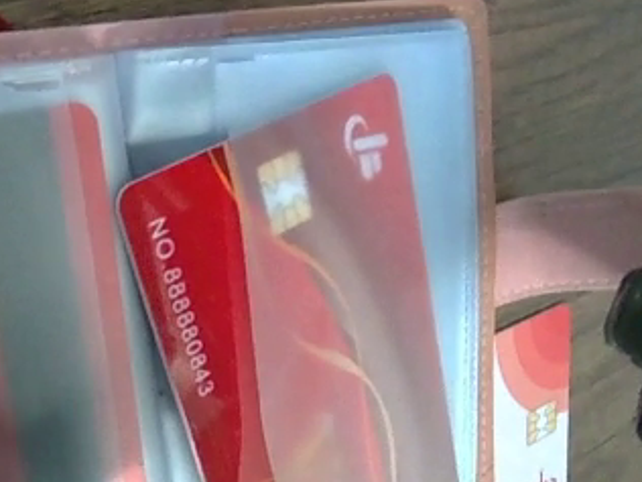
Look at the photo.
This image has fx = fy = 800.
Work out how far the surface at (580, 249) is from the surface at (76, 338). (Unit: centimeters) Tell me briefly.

That's roughly 11.3 cm.

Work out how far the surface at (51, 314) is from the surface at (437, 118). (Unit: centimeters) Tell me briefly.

That's roughly 7.7 cm.

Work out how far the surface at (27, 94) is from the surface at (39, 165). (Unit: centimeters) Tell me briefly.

That's roughly 0.8 cm.

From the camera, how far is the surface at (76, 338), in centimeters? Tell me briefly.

About 9.8 cm.

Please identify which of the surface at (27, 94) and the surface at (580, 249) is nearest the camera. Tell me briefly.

The closer one is the surface at (27, 94).

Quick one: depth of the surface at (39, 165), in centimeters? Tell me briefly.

Close to 9.2 cm.

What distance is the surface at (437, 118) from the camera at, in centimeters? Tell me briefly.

Close to 14.2 cm.

